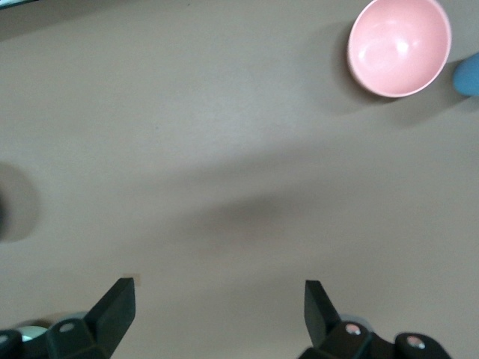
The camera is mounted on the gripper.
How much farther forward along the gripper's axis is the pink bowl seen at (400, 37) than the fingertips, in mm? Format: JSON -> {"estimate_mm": 279}
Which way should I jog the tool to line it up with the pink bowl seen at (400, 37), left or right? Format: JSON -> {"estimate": "right"}
